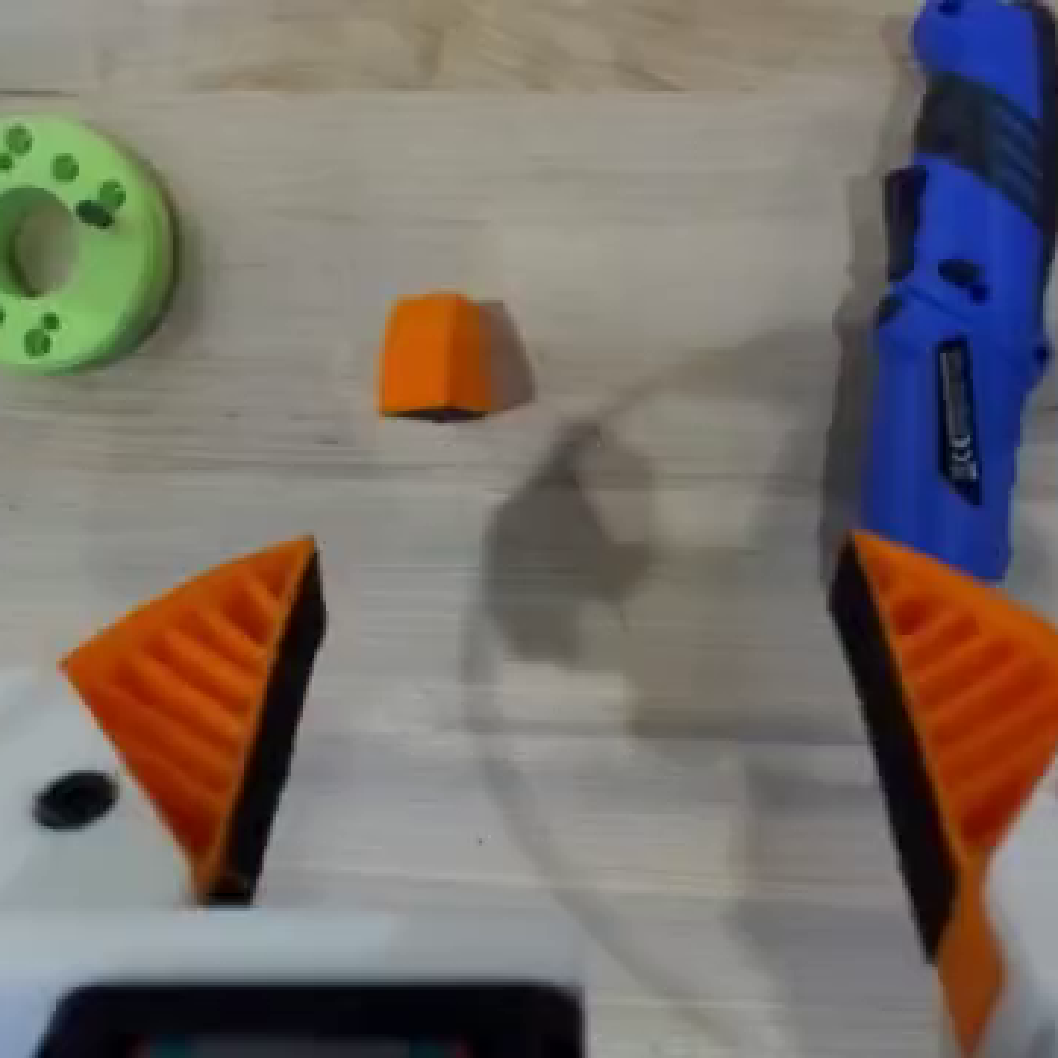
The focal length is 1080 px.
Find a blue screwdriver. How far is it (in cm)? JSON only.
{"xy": [977, 265], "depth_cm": 32.6}
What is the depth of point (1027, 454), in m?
0.36
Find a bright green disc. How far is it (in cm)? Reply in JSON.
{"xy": [42, 242], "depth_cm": 38.5}
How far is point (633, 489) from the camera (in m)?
0.38
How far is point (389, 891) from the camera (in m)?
0.39
